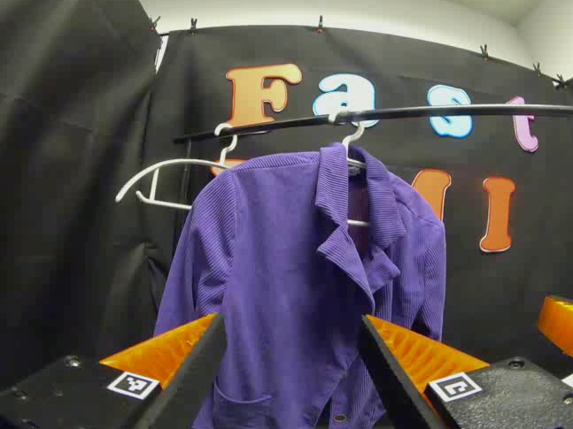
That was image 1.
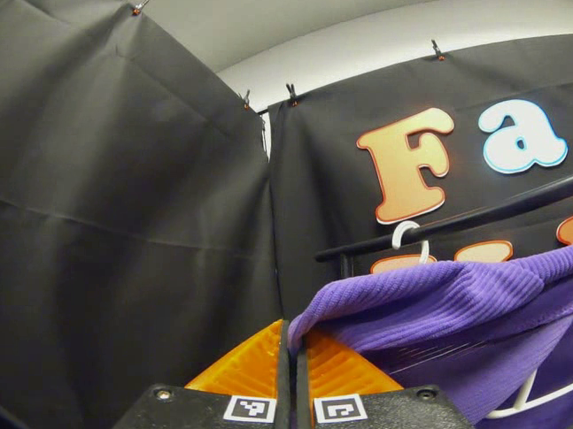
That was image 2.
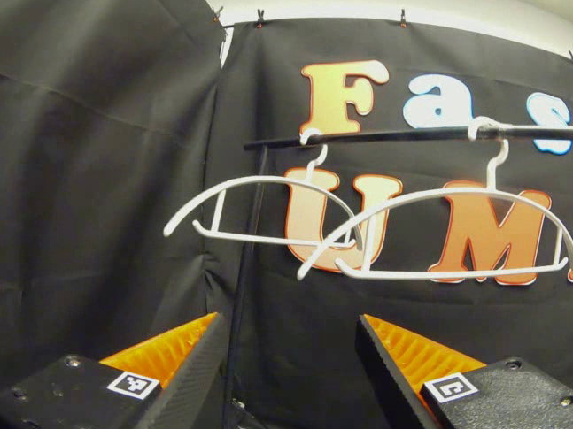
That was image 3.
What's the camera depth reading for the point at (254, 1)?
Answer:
135.8cm
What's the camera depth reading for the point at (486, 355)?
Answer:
62.3cm
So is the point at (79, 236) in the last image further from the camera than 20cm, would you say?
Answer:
yes
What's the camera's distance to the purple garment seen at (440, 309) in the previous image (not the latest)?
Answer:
11.6cm
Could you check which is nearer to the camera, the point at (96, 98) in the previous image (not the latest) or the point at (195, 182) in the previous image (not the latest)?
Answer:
the point at (96, 98) in the previous image (not the latest)
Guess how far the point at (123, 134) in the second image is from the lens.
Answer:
45.8cm
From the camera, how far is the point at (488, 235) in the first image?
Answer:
76.5cm
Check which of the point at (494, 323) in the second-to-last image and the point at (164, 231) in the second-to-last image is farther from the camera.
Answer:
the point at (164, 231) in the second-to-last image
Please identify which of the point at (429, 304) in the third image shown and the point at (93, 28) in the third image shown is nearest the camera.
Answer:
the point at (93, 28) in the third image shown
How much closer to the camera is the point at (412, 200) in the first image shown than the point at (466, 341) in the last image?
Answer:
23.8cm
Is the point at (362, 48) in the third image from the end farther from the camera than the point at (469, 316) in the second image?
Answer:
yes
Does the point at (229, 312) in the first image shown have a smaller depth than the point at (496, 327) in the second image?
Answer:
no
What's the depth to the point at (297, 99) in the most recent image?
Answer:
83.1cm
